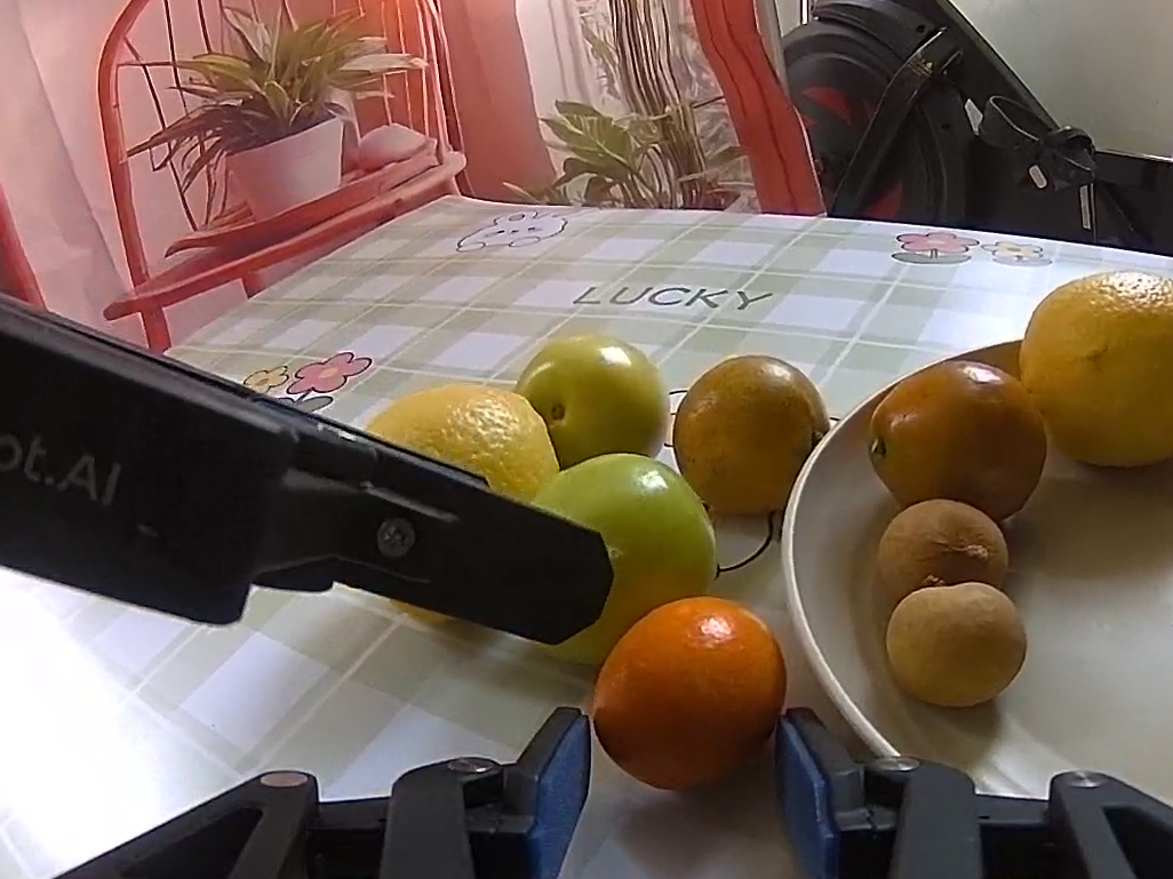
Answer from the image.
Input: Exceeds 5 cm in width: the orange at 692,682?
Output: No.
Input: Pick the farther one: the exercise bike or the green fruit at 654,528. Reply in plain English.
Output: My answer is the exercise bike.
Input: What's the range from the camera to the orange at 692,682? Reply in plain English.
Output: 13.4 cm or so.
Input: Between the green fruit at 654,528 and the exercise bike at 920,120, what's the distance? Reply in plain English.
Output: Just about 106.1 cm.
